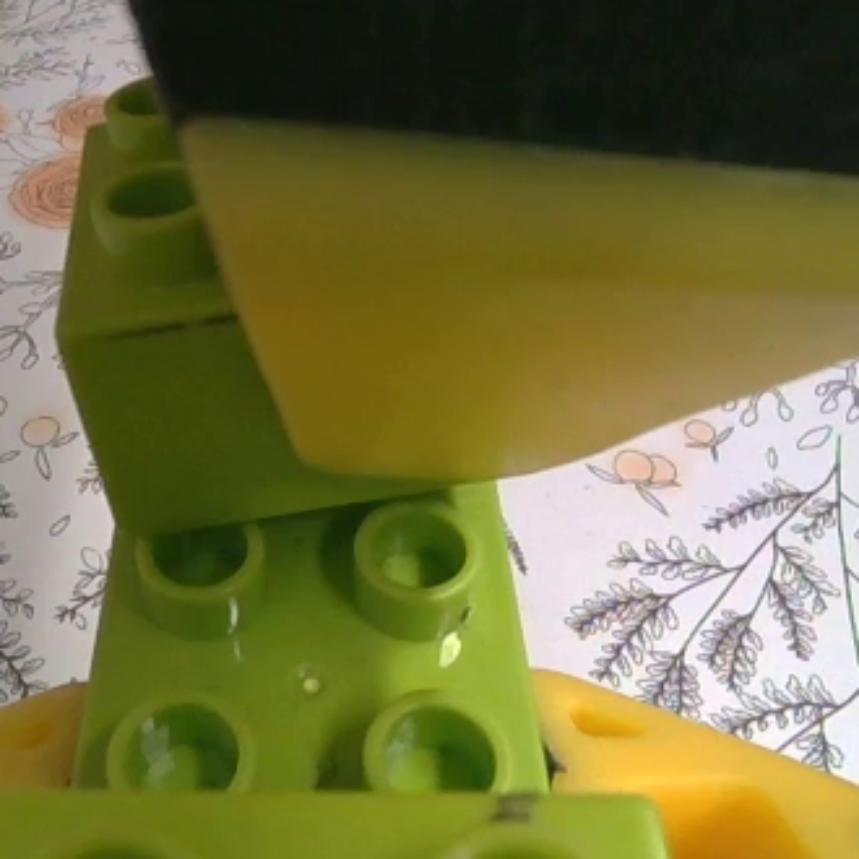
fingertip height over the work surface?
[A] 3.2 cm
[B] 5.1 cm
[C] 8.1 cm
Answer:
[C]
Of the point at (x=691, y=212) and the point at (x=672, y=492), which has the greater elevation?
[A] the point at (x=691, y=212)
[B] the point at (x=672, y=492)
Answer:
[A]
